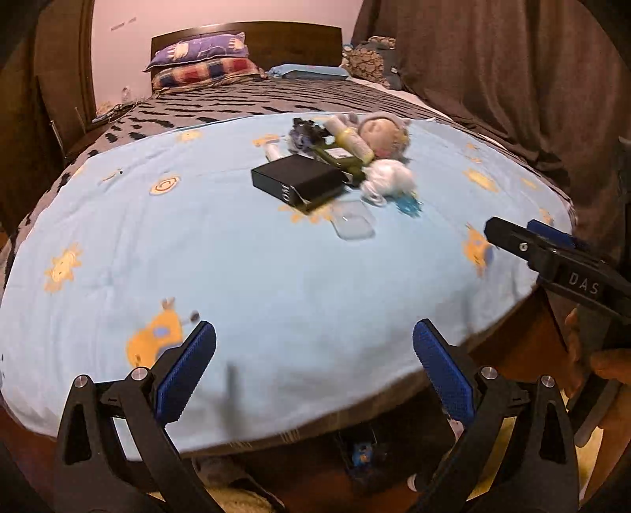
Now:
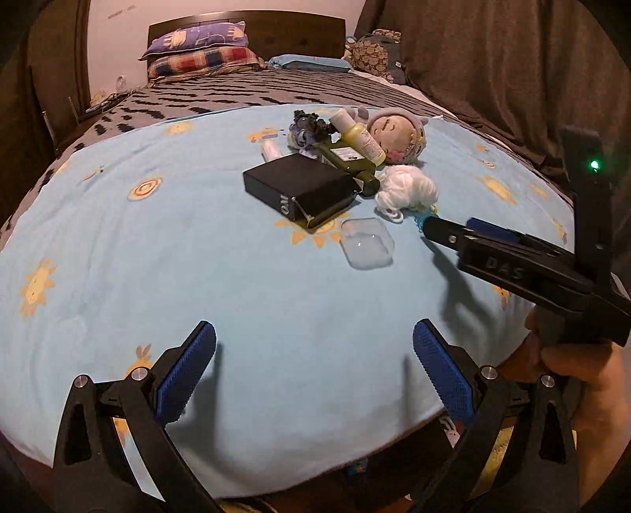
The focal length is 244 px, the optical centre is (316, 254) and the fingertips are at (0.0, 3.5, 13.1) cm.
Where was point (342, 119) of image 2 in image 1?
[334, 124]
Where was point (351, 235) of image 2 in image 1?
[340, 215]
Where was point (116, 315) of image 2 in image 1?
[143, 285]
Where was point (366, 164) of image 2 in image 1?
[355, 161]
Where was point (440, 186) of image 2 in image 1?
[422, 177]
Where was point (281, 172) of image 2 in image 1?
[282, 168]
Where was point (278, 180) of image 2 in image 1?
[280, 174]
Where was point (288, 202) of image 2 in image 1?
[288, 191]
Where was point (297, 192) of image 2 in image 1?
[296, 183]
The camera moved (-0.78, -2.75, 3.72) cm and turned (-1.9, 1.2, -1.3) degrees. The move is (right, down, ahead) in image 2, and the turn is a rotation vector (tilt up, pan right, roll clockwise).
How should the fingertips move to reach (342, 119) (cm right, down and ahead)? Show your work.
In image 1: (334, 124)
Lens distortion: large, but it has little effect on this depth
Without the rotation = (334, 124) rotated by (1.9, -1.2, 1.3) degrees = (332, 114)
Disparity in x = 332 − 342 = -10 px
Pixels from centre = 332 − 316 = 16 px
Depth = (focal length × move right − pixels from centre × move ahead) ÷ disparity = (244 × (-0.78) − 16 × 3.72) ÷ (-10) = (-190.32 − 59.52) ÷ (-10) = -249.84 ÷ (-10) = 25.0 cm
Right of the camera ≈ 3.0 cm
Down from the camera ≈ -15.6 cm
From the fingertips = (right, down, depth) − fingertips = (3.0, -15.6, 25.0) − (0.0, 3.5, 13.1) = (3.0, -19.1, 11.9) cm
Between the fingers? no
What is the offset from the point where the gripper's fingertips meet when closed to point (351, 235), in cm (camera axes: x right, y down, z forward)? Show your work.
In image 1: (340, 215)
Lens distortion: small
Without the rotation = (340, 215) rotated by (1.9, -1.2, 1.3) degrees = (336, 207)
Disparity in y = 207 − 235 = -28 px
Pixels from centre = 207 − 254 = -47 px
Depth = (focal length × move down − pixels from centre × move ahead) ÷ disparity = (244 × (-2.75) − (-47) × 3.72) ÷ (-28) = (-671 − (-174.84)) ÷ (-28) = -496.16 ÷ (-28) = 17.7 cm
Right of the camera = (x − centre x) × depth ÷ focal length = (351 − 316) × 17.7 ÷ 244 = 2.5 cm
Down from the camera = (y − centre y) × depth ÷ focal length = (235 − 254) × 17.7 ÷ 244 = -1.4 cm
From the fingertips = (right, down, depth) − fingertips = (2.5, -1.4, 17.7) − (0.0, 3.5, 13.1) = (2.5, -4.9, 4.6) cm
Between the fingers? no
